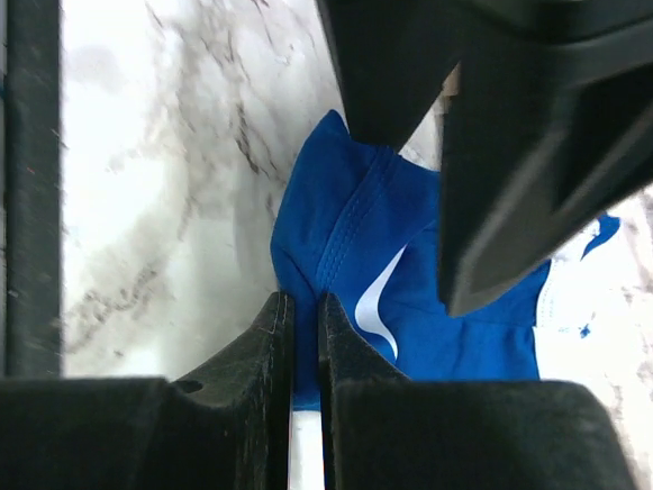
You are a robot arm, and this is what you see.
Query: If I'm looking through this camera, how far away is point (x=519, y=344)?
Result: approx. 18.2 centimetres
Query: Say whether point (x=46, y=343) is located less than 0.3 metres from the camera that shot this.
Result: yep
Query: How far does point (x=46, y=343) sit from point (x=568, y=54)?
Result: approx. 16.7 centimetres
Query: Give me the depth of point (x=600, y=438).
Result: approx. 3.0 centimetres
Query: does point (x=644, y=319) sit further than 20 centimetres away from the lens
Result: yep
